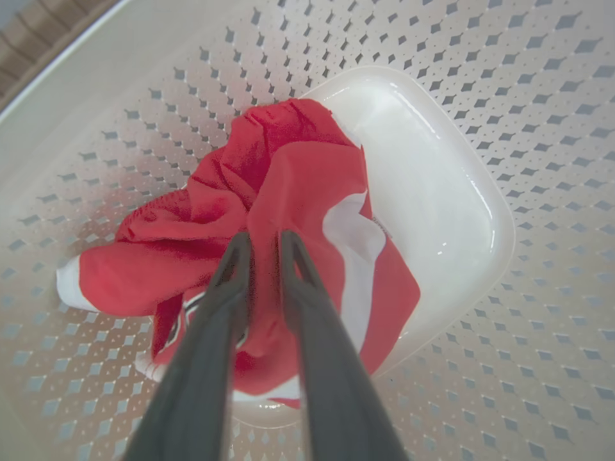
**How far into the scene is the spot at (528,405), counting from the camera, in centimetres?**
It's 16.8 cm away.

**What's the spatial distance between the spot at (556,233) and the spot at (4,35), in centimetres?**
Around 28.8 cm.

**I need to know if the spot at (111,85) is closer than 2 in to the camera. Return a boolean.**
False

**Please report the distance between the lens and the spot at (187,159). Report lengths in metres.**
It's about 0.173 m away.

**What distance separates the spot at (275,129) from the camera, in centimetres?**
It's 17.8 cm away.

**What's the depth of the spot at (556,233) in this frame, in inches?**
Close to 8.7 in.

